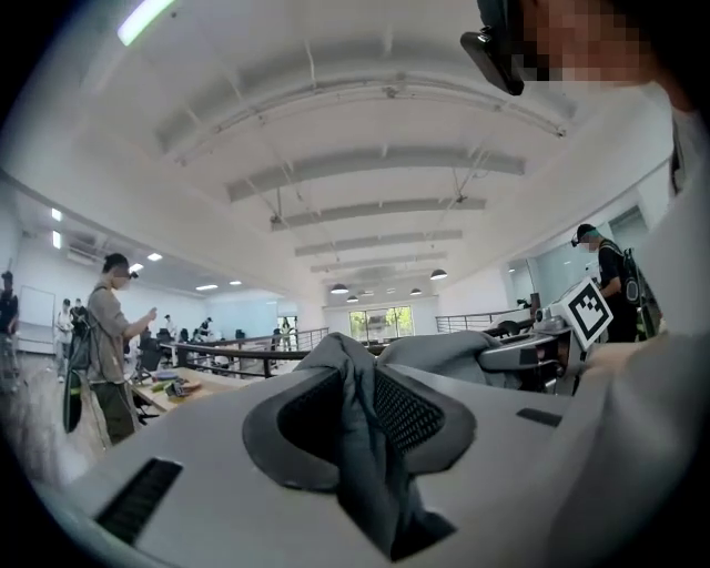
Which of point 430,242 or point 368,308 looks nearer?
point 430,242

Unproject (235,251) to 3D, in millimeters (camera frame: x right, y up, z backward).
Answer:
(-2369, 641, -2823)

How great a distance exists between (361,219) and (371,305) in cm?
343.2

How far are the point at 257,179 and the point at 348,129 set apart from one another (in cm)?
175.3

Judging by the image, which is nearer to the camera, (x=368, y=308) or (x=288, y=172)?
(x=288, y=172)

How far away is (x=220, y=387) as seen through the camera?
1017 mm

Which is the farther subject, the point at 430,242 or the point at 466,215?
the point at 430,242

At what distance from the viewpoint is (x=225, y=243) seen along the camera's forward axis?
256.5cm

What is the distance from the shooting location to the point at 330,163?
93.11 inches

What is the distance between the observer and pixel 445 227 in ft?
15.838

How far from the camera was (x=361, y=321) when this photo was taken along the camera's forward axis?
20.973 feet

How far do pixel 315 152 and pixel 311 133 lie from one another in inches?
13.45

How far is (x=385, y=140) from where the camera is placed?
6.667 ft

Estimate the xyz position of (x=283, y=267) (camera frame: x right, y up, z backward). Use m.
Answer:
(-2.184, 0.478, -4.709)

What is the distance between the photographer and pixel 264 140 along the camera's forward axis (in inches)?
68.43

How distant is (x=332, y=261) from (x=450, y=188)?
14.690 ft

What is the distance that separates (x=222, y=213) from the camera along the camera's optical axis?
2.469 metres

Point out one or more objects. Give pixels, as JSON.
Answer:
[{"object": "person", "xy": [112, 332]}]
